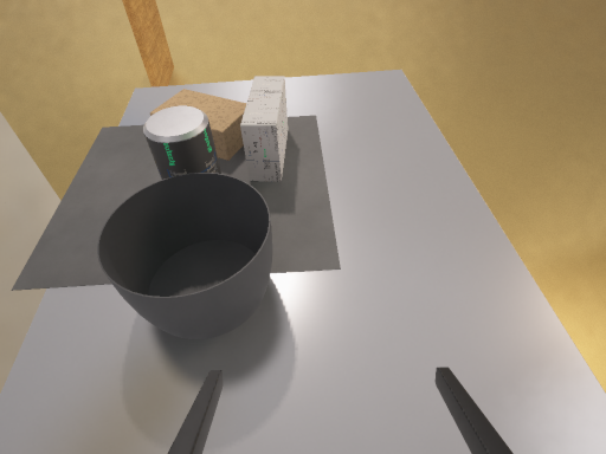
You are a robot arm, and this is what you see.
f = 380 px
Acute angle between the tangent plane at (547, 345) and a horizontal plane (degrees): 0
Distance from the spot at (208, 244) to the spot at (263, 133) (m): 0.146
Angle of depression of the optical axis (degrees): 47
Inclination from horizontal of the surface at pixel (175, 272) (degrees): 0
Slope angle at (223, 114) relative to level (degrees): 0
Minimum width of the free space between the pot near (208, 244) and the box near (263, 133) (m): 0.095
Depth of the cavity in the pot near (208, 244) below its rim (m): 0.088
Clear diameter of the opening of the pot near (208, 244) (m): 0.143
